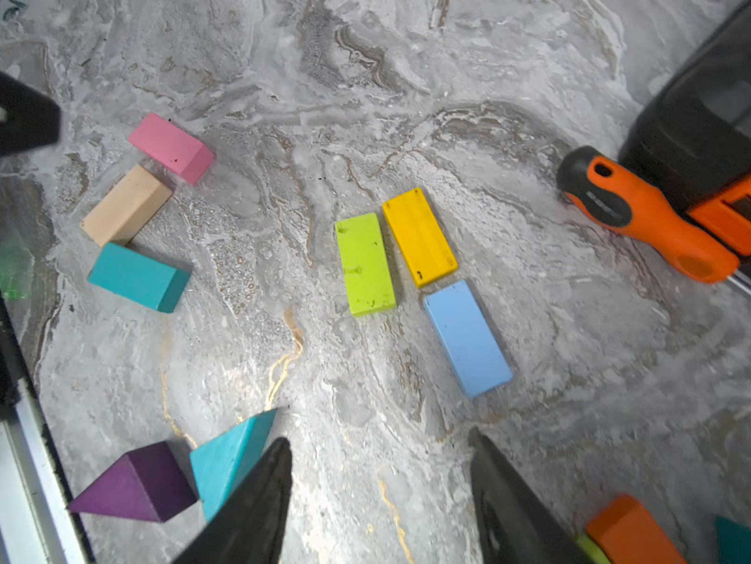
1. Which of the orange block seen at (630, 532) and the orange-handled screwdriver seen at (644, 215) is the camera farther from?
The orange-handled screwdriver
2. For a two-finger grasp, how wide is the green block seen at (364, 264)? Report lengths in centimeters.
2.9 centimeters
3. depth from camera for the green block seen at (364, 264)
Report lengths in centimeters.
20.5 centimeters
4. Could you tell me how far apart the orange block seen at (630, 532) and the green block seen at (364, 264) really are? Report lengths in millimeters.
192 millimeters
